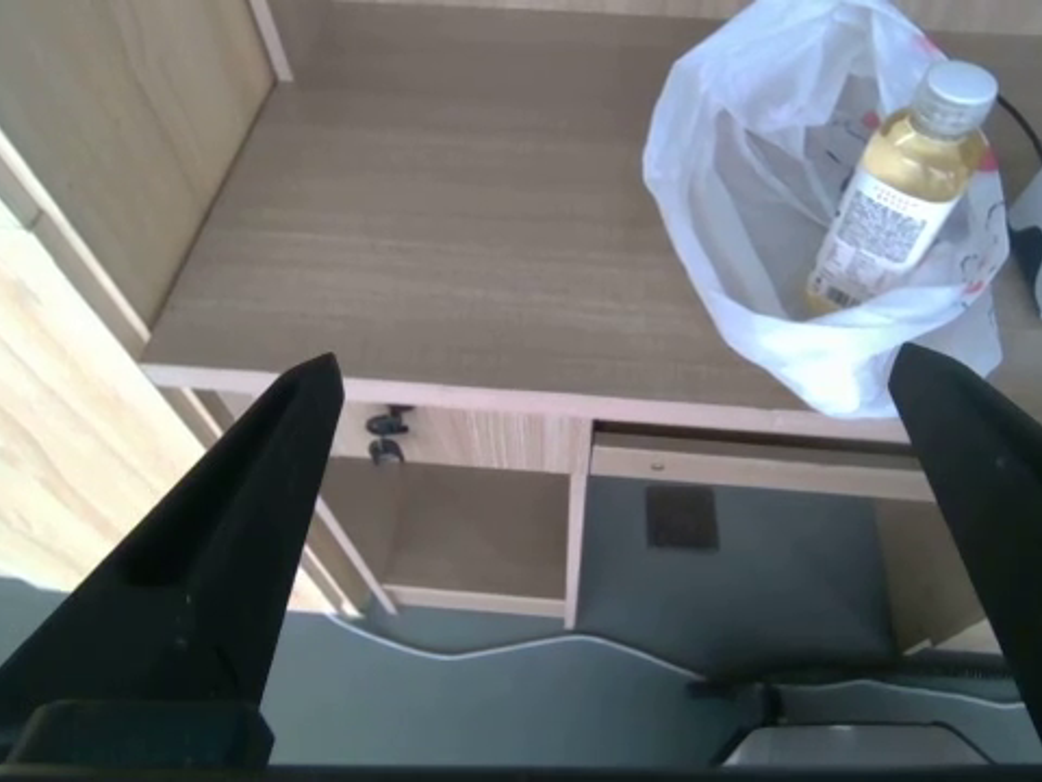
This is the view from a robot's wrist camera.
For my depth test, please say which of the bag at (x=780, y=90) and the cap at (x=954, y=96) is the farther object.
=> bag
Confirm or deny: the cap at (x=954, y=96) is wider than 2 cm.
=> yes
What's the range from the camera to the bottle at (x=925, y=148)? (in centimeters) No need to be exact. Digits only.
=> 40
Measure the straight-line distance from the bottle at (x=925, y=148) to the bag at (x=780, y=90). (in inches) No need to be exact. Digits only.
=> 9
